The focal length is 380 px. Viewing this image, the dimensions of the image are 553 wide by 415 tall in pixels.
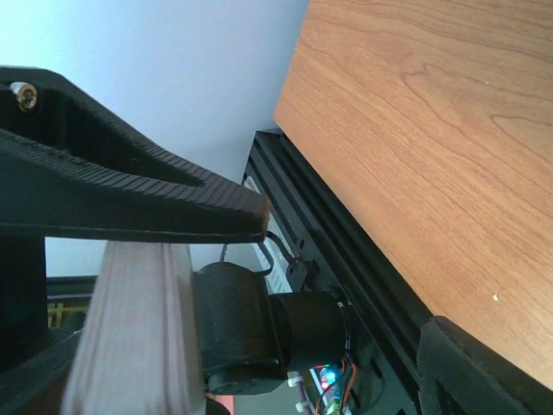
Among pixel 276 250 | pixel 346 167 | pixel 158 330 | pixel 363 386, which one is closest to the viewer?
pixel 158 330

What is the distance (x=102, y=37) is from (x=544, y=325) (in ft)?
1.516

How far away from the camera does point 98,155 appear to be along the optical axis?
3.80 inches

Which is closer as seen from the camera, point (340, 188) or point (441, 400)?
point (441, 400)

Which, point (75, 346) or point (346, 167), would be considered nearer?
point (75, 346)

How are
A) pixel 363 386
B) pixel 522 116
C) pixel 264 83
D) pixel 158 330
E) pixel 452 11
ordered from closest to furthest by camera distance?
1. pixel 158 330
2. pixel 522 116
3. pixel 452 11
4. pixel 363 386
5. pixel 264 83

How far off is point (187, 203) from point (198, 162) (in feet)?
1.579

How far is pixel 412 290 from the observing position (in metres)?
0.266

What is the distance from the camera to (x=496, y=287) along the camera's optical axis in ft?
0.679

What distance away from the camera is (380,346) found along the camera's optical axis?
27.9cm

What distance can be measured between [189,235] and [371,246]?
0.254 m

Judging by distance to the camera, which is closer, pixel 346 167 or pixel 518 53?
pixel 518 53

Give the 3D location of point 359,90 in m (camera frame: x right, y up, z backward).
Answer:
(0.073, 0.102, -0.325)

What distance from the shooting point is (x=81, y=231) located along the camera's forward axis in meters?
0.065

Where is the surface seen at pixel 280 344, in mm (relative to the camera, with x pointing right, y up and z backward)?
(3, -101, -280)

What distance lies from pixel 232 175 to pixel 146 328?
20.17 inches

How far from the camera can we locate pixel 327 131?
14.56 inches

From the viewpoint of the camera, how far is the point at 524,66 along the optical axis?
19.7 centimetres

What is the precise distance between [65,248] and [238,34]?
399 mm

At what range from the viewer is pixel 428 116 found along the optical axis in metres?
0.256

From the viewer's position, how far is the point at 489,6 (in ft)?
0.712

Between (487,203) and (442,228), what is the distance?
0.035 m

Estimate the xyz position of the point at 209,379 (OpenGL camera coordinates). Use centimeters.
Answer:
(-4.4, -11.3, -25.0)
